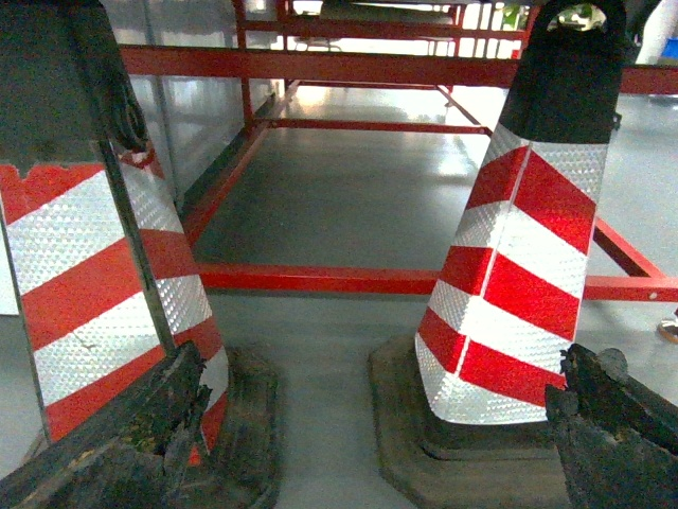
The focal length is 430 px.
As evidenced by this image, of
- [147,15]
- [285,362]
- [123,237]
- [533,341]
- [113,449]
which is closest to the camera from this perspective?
[113,449]

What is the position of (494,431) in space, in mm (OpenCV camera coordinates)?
(213, 245, 625)

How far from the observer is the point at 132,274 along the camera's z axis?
1.368ft

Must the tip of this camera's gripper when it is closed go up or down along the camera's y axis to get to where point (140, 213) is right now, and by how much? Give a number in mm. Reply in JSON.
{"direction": "up", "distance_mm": 72}

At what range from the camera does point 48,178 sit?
0.377 metres

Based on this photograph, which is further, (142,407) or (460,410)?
(460,410)

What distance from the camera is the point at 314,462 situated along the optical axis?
0.653 m

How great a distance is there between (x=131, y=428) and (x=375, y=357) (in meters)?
0.766

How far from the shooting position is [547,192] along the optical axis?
18.89 inches

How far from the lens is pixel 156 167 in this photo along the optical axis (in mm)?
466

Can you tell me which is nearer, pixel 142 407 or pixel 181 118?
pixel 142 407

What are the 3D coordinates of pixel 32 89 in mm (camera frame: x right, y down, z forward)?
(-258, -143, 348)

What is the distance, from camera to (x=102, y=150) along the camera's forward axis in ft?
1.224

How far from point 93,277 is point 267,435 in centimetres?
34.9

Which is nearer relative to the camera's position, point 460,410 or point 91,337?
point 91,337

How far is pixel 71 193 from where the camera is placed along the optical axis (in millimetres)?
383

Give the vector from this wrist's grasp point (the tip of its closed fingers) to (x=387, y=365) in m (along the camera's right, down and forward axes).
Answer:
(0.063, 0.167, 0.702)

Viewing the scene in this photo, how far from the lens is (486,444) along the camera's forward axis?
633 millimetres

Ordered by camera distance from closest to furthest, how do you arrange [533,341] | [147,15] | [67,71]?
[67,71]
[533,341]
[147,15]

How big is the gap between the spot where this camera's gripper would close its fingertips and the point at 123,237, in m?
0.378

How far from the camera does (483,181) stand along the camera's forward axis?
0.543 metres

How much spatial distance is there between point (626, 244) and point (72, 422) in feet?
3.726

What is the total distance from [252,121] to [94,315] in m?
1.667

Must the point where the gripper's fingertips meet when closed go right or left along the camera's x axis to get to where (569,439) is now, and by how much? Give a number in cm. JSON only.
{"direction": "right", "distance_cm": 4.4}

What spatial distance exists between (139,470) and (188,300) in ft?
1.552

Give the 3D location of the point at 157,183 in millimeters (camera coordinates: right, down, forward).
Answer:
(-208, -88, 465)

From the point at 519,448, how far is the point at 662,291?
0.495 metres
